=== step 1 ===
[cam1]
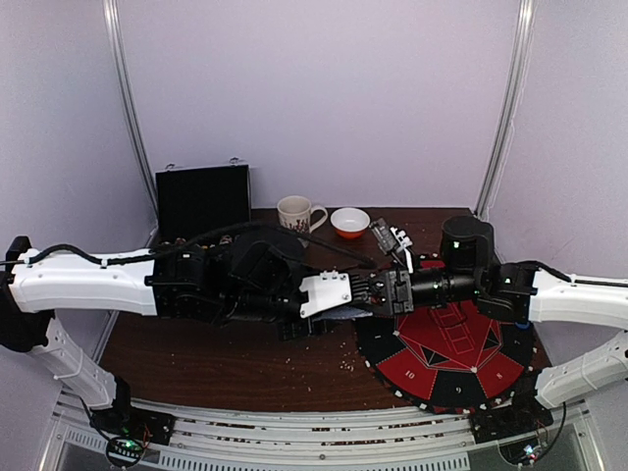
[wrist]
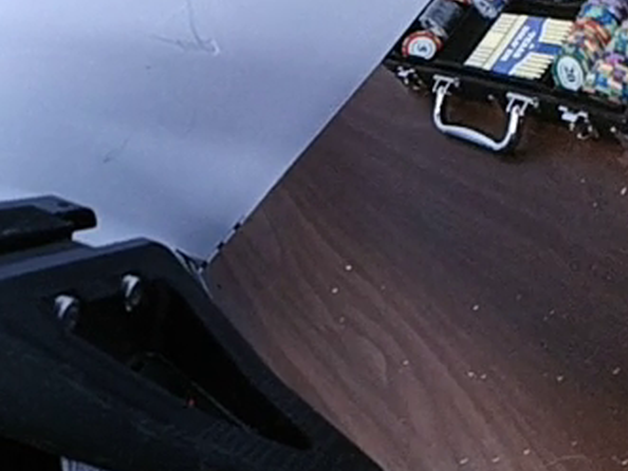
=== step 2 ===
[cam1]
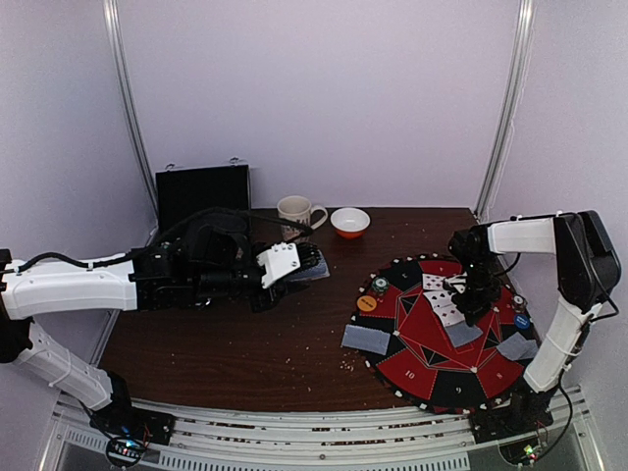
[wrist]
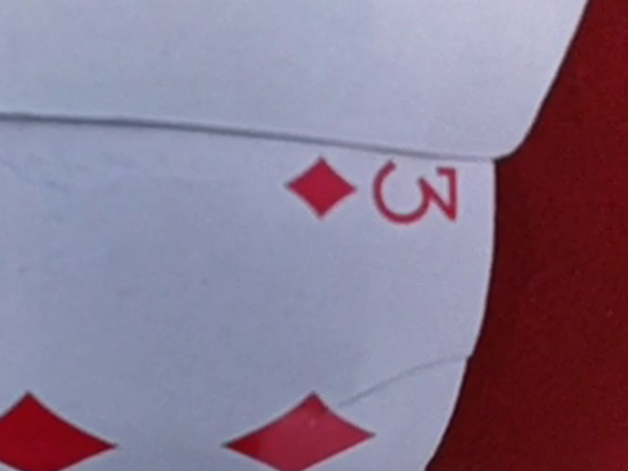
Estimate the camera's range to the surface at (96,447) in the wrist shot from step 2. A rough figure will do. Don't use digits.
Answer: six centimetres
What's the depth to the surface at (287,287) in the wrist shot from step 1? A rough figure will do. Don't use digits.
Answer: fifty-eight centimetres
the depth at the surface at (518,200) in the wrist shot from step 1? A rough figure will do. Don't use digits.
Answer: forty-five centimetres
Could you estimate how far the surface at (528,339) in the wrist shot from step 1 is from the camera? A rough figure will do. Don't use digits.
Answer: thirty-eight centimetres
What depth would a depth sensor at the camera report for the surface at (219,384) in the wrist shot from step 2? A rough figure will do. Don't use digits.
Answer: six centimetres
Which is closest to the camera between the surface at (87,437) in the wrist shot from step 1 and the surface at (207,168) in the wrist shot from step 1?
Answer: the surface at (87,437) in the wrist shot from step 1
